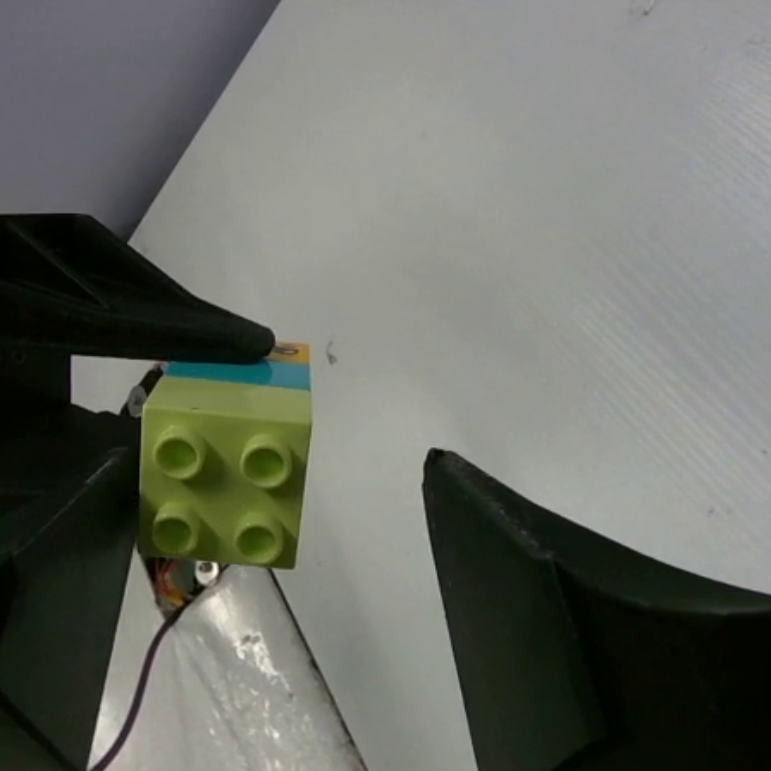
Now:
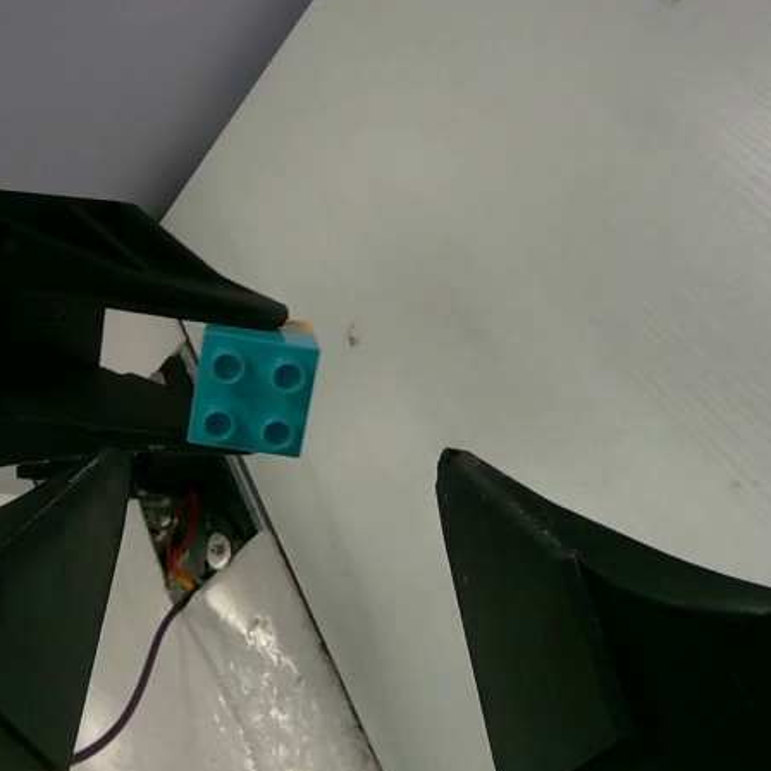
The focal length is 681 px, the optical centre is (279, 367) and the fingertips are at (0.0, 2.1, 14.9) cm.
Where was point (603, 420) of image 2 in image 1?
[582, 443]
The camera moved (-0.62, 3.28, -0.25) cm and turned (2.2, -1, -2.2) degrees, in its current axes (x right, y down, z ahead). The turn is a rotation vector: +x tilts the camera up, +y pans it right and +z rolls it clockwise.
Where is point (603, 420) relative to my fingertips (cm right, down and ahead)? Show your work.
In image 1: (582, 443)
Lens distortion: small
Corrected for the turn = (582, 443) rotated by (-2.2, 1, 2.2) degrees = (594, 482)
Parallax in y = 482 - 420 = 62 px
Pixels from centre = 482 - 367 = 115 px
Depth = (focal length × move down - pixels from centre × move ahead) / parallax = (681 × 3.28 - 115 × (-0.25)) / 62 = (2233.68 - (-28.75)) / 62 = 2262.43 / 62 = 36.5 cm
Right of the camera = (x - centre x) × depth / focal length = (603 - 279) × 36.5 / 681 = 17.4 cm
Down from the camera = (y - centre y) × depth / focal length = (420 - 367) × 36.5 / 681 = 2.8 cm
From the fingertips = (right, down, depth) - fingertips = (17.4, 2.8, 36.5) - (0.0, 2.1, 14.9) = (17.4, 0.7, 21.6) cm
Between the fingers? no
